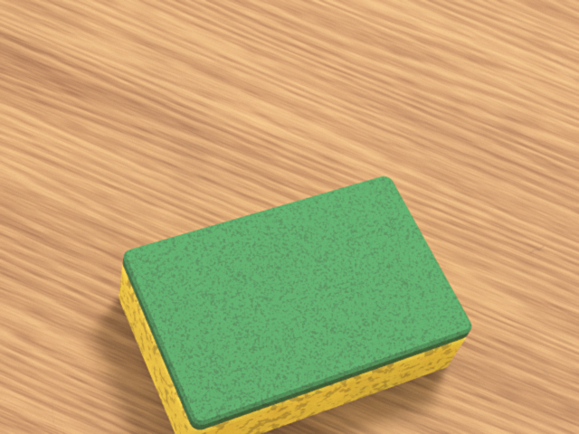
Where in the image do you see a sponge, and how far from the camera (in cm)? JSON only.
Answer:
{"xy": [290, 310], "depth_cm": 41.5}

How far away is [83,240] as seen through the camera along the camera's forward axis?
45.0cm

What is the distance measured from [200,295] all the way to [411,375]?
0.260ft

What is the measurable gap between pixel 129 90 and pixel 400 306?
0.460 ft

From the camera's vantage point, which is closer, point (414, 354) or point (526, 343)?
point (414, 354)

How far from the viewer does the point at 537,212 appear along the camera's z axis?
0.490 metres

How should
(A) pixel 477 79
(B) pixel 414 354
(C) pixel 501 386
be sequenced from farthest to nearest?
1. (A) pixel 477 79
2. (C) pixel 501 386
3. (B) pixel 414 354

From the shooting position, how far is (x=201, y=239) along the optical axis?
42.3 cm

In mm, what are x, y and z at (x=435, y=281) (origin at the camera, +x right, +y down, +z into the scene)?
(49, 22, 430)

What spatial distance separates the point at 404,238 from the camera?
43.7 cm

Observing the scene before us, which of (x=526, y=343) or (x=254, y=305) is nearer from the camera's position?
(x=254, y=305)

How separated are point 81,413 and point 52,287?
47 millimetres

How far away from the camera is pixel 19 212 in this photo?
0.451 metres

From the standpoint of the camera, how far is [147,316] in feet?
1.336

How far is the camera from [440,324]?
42.2cm

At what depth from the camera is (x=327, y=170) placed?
1.586 ft

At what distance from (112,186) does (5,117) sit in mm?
49

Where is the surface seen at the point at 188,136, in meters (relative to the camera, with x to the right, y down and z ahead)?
(-0.038, -0.030, 0.481)
